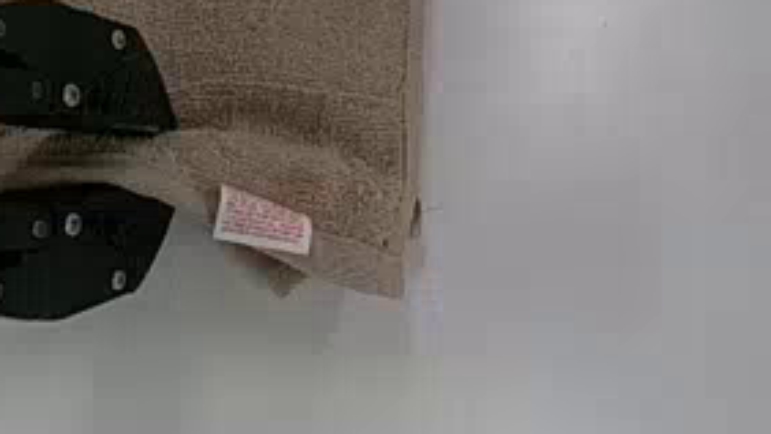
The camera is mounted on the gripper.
Does the white label at (263, 222) fit in 27 mm of space side to side? Return a boolean.
true
From the camera, how far is the white label at (263, 222)? Use a full sentence.
Relative to the camera, the white label at (263, 222) sits at a depth of 177 mm.
Please, the length of the white label at (263, 222)? Use a full sentence.
Taking its longest dimension, the white label at (263, 222) measures about 29 mm.
